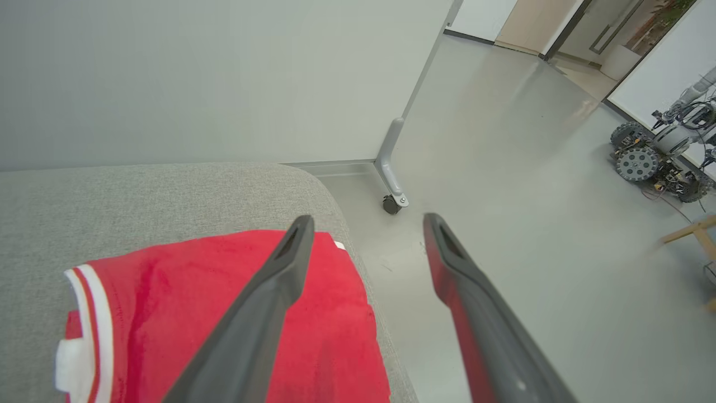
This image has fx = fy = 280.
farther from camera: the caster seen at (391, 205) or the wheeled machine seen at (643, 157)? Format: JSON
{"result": "wheeled machine"}
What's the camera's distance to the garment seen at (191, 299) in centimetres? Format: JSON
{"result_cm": 19.5}
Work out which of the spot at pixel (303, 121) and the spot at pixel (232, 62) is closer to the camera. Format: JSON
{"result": "spot at pixel (232, 62)"}
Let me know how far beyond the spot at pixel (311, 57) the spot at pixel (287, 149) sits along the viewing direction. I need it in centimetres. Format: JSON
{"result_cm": 20.7}
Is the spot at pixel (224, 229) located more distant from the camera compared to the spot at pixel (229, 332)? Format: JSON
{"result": true}
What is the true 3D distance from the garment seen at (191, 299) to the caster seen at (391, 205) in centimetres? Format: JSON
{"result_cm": 64.0}
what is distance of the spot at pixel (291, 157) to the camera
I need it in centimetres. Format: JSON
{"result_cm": 80.6}
